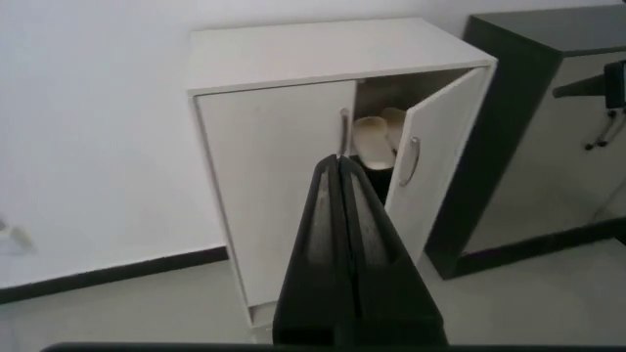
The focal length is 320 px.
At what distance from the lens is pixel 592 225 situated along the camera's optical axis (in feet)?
4.185

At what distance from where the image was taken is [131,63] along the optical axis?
0.709m

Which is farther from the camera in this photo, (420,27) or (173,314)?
(173,314)

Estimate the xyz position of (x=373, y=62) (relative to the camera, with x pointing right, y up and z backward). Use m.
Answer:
(0.105, 0.202, -0.551)

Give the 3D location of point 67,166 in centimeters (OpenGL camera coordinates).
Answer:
(-63.1, 3.3, -82.2)

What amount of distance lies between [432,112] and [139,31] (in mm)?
620

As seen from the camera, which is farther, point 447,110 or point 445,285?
point 445,285

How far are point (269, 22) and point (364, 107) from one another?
30.0 centimetres

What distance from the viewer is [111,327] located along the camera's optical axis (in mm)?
1028

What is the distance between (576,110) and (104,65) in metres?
1.086

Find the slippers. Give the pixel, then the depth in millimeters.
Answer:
(377, 132), 768 millimeters

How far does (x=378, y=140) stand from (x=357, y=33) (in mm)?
238

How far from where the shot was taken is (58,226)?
0.931 m

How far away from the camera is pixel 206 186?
3.192 ft

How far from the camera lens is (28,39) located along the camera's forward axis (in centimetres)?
63.6

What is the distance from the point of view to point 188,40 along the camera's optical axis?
2.329 ft

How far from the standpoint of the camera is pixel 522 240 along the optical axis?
112.9 cm

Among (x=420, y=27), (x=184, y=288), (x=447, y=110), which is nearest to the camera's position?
(x=447, y=110)
